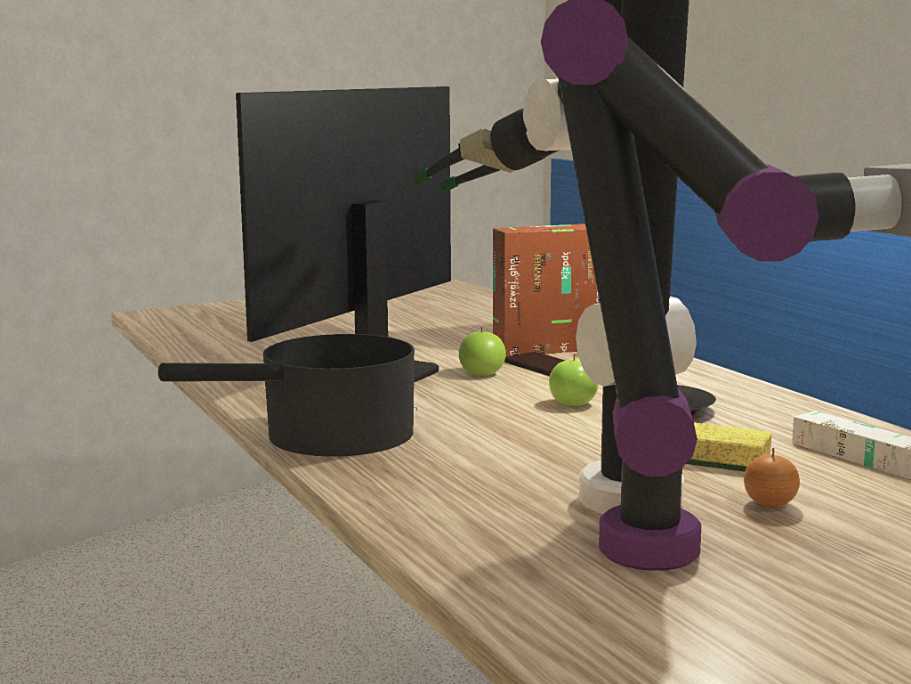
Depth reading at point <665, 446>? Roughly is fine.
113 cm
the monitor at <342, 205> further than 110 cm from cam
yes
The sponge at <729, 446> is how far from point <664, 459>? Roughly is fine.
33 cm
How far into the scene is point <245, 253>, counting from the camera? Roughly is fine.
159 cm
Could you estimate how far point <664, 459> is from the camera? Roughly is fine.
113 cm
